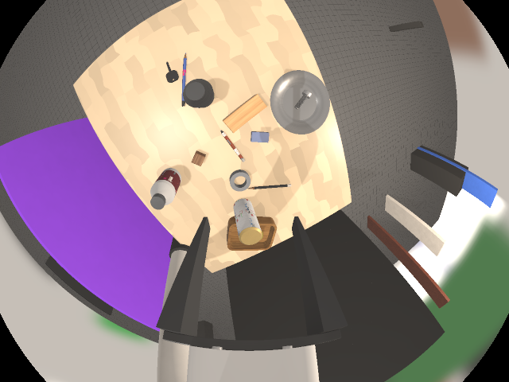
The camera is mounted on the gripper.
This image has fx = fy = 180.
Q1. How far should you strafe to line up with the can (mm)?
A1. Left: 11 millimeters.

Q2. Suppose you drive the end effector forward by 400 millimeters. Would you still come up short of the can? (yes/no)
A2. No.

Q3. pointing line of jaws within 25 millimeters of the block located at (x=259, y=137)
(yes/no)
A3. No.

Q4. What is the forward (approach-axis) distance from the jaw tips to the pen located at (x=232, y=146) (mm)?
A4. About 289 millimeters.

